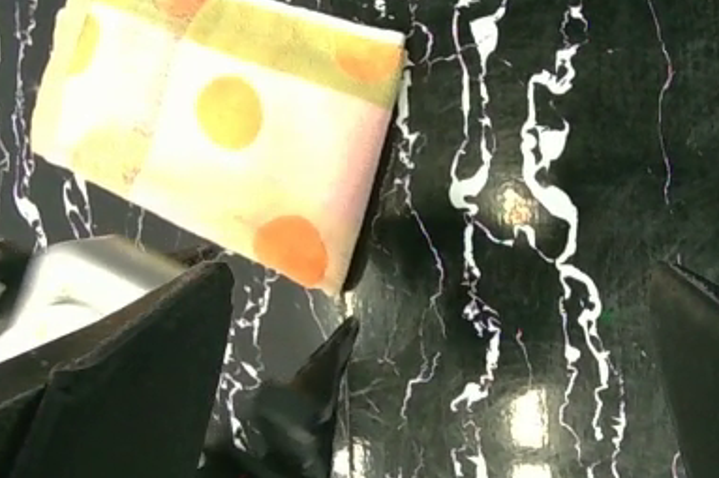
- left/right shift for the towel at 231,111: left 114 mm
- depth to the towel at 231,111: 404 mm
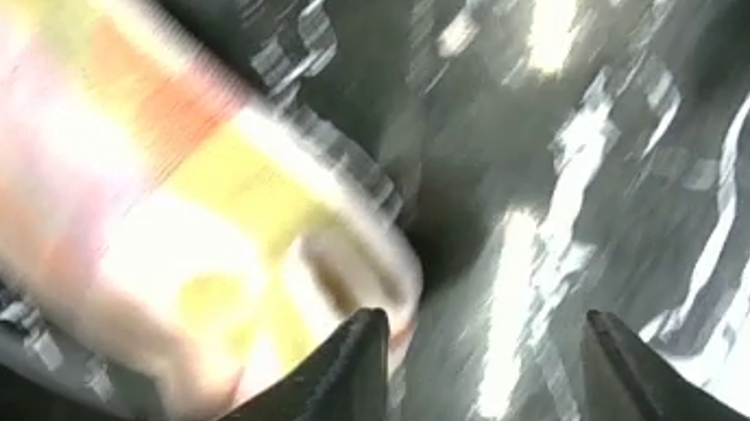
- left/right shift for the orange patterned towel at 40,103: left 135 mm
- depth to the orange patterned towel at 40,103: 258 mm
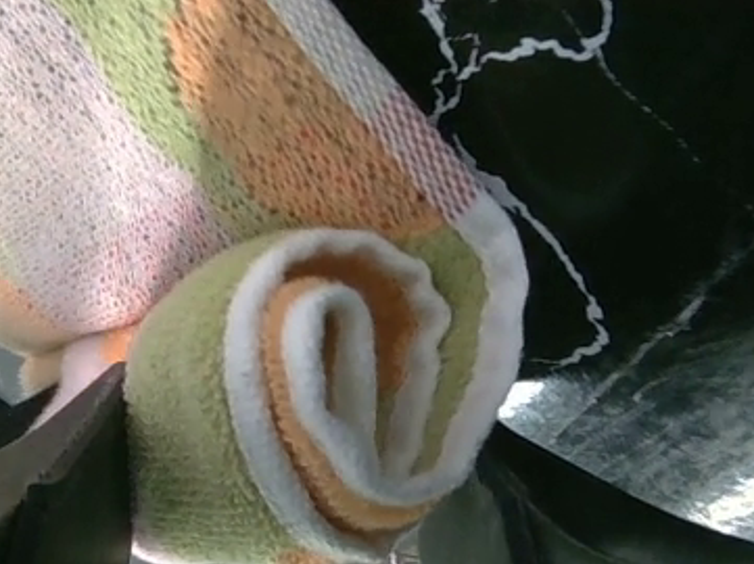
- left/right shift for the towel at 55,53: left 33 mm
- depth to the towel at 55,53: 124 mm
